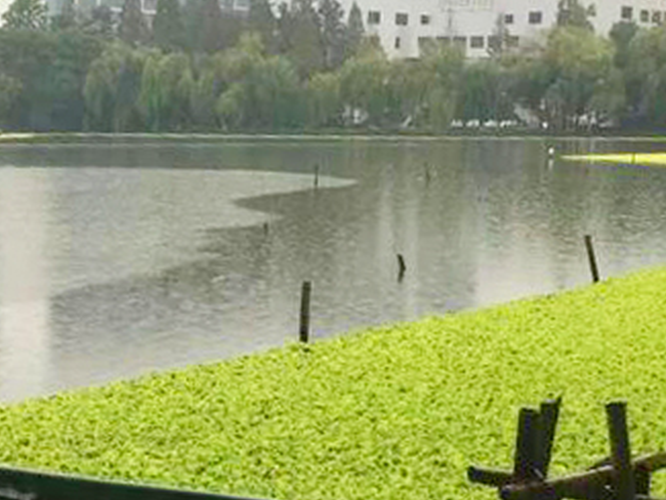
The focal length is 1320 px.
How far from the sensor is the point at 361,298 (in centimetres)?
1669

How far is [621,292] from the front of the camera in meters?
15.7

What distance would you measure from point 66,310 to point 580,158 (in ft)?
135

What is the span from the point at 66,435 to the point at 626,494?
4431mm

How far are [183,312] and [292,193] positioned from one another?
1949 centimetres

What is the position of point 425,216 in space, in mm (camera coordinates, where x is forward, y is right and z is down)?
(28703, 1977, -730)

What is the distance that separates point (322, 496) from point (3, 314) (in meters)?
9.11

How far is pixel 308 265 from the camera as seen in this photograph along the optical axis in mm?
19928

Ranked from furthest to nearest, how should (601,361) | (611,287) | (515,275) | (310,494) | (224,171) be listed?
(224,171), (515,275), (611,287), (601,361), (310,494)

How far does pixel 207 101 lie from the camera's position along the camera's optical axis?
2842 inches

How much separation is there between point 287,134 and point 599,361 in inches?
2574

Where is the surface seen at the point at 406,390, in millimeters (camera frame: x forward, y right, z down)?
(9660, 531, 1017)

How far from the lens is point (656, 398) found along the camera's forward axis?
368 inches

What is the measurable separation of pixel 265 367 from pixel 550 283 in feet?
26.5

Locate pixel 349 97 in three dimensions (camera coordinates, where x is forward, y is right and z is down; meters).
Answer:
(74.14, 0.90, -8.54)

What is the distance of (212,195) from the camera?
3411 centimetres

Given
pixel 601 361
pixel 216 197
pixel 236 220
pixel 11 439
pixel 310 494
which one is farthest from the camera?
pixel 216 197

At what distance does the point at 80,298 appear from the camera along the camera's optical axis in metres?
16.6

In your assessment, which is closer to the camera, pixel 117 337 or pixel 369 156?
pixel 117 337

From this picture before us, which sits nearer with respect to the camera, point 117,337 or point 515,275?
point 117,337

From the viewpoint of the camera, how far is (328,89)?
243ft

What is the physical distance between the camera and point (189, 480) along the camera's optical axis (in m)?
7.23

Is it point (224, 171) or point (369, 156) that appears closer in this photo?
point (224, 171)
